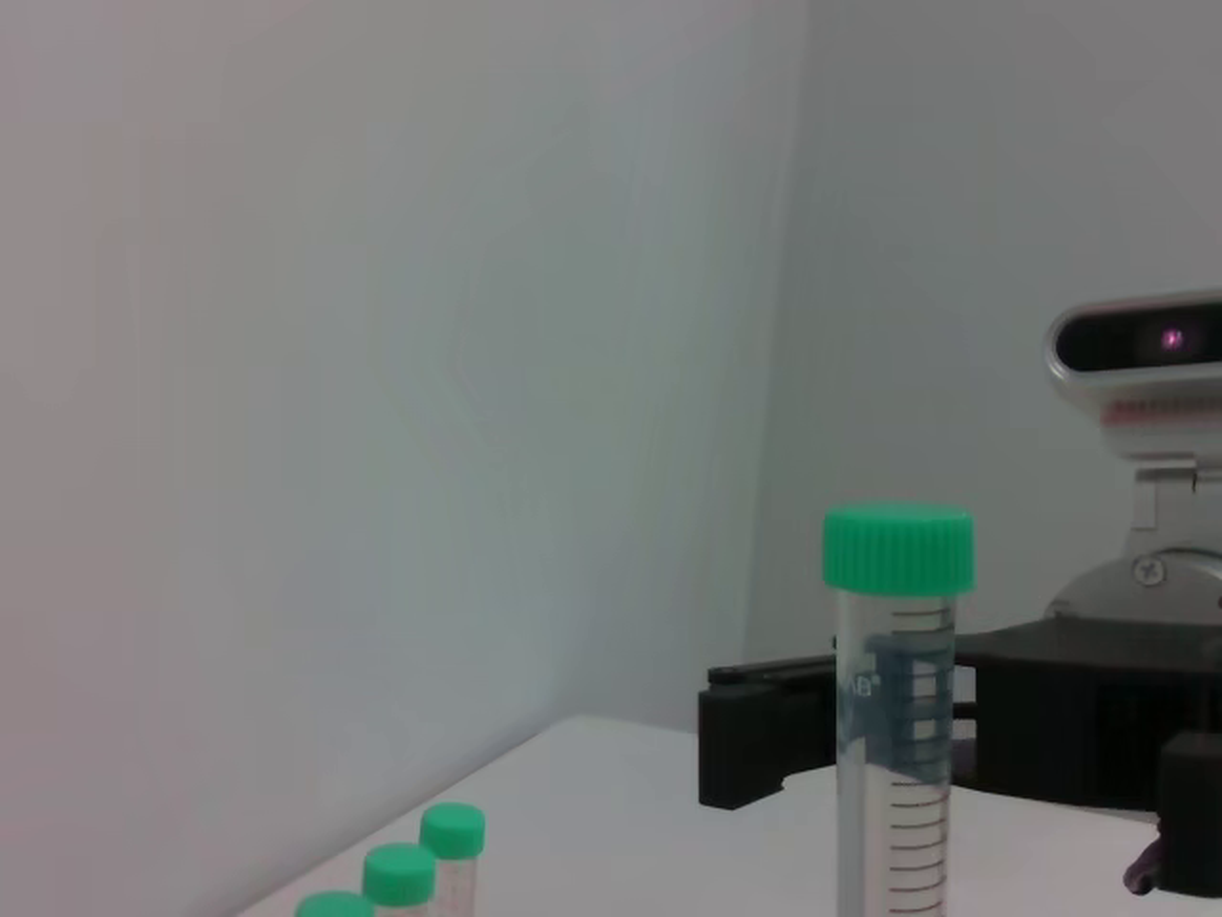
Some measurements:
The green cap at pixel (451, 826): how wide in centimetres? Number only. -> 2.0
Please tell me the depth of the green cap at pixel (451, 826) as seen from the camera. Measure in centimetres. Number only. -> 36.9
